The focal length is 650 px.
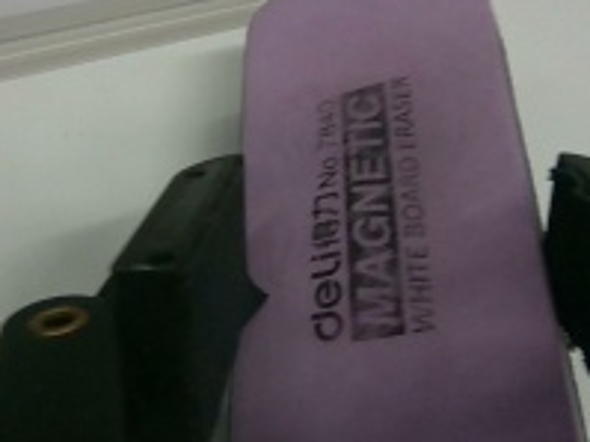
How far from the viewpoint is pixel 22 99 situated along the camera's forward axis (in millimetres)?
147

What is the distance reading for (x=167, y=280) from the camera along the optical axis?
7.3 centimetres

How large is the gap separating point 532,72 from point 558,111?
14 mm

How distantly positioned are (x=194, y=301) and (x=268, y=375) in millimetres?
22

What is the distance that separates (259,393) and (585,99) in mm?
133

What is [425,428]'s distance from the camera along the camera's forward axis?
0.080 metres

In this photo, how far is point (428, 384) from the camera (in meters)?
0.083

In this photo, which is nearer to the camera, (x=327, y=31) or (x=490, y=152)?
(x=490, y=152)

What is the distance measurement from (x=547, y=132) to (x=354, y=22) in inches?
3.07

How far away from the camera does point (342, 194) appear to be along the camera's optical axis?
0.098 meters

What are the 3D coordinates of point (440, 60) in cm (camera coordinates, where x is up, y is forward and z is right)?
(2.6, 10.2, 2.4)

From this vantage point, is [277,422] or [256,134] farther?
[256,134]

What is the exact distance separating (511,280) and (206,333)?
0.133ft

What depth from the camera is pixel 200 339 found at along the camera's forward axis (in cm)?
7.8

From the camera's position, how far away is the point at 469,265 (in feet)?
0.289

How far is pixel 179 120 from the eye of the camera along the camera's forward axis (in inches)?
5.92

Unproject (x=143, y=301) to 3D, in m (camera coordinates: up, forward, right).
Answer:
(-0.009, 0.074, -0.017)

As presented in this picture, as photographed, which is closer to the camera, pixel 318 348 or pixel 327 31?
pixel 318 348

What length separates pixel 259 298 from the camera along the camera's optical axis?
0.321ft

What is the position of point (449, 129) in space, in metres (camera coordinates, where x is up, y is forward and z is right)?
(0.014, 0.096, 0.024)

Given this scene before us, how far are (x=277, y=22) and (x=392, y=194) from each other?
0.051 m
